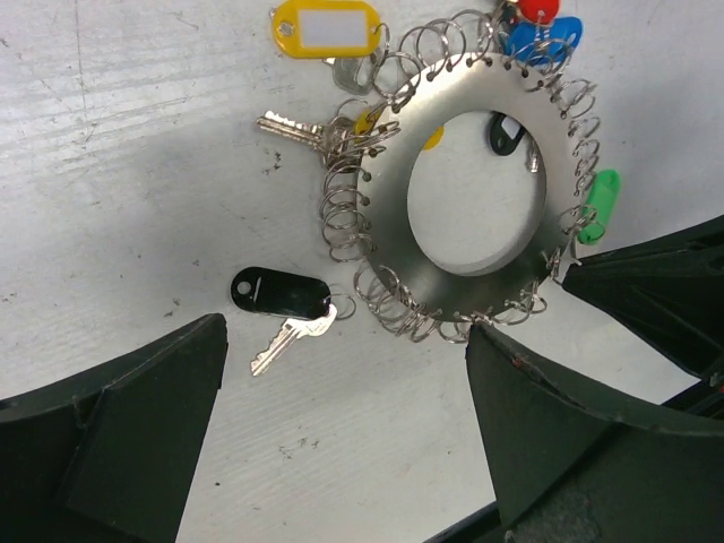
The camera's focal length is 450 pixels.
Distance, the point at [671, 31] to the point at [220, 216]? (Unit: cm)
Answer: 29.1 cm
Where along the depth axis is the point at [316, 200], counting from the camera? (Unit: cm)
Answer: 21.3 cm
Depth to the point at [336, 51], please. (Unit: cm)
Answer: 19.8 cm
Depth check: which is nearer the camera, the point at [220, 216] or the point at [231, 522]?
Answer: the point at [220, 216]
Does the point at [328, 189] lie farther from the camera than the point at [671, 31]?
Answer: no
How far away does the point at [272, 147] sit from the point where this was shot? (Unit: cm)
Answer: 19.9 cm
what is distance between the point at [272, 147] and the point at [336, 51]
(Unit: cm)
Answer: 5.2 cm
